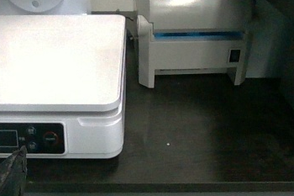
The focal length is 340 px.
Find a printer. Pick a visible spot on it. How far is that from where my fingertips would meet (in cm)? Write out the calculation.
Where the fingertips would meet: pixel (159, 159), depth: about 10.1 cm
Printer: pixel (192, 21), depth: about 49.4 cm
Forward = object depth - fingertip depth = 49.4 - 10.1 = 39.3 cm
Right of the fingertips: about 8.3 cm
Down from the fingertips: about -11.2 cm
Distance = sqrt(forward^2 + right^2 + down^2) = sqrt(39.3^2 + 8.3^2 + (-11.2)^2) = 41.7 cm
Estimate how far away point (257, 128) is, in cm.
46.4
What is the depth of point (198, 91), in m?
0.545
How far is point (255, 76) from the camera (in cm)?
57.3
